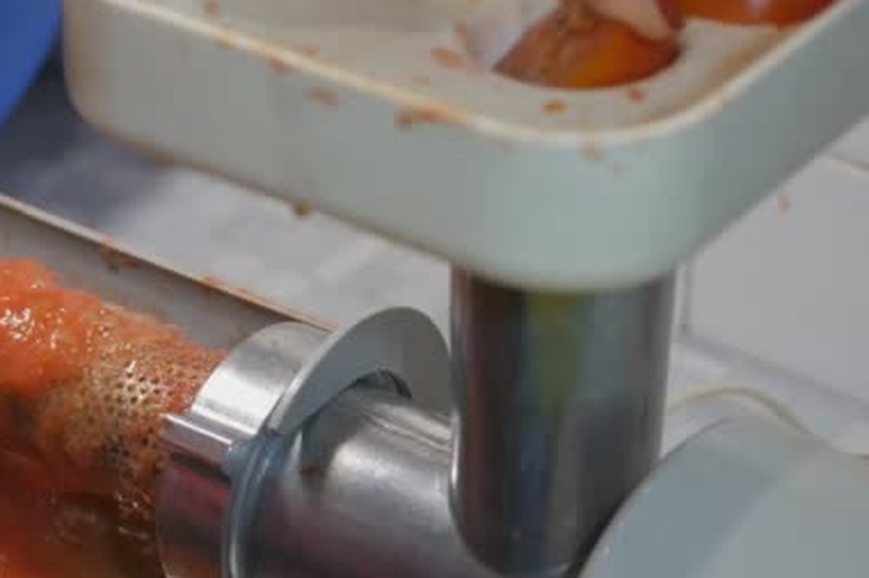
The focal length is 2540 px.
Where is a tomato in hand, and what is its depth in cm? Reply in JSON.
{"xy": [584, 51], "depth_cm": 65.3}
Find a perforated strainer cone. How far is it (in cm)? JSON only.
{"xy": [35, 366], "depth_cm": 80.9}
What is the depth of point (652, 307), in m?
0.66
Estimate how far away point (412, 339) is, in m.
0.78
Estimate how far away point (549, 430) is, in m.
0.67
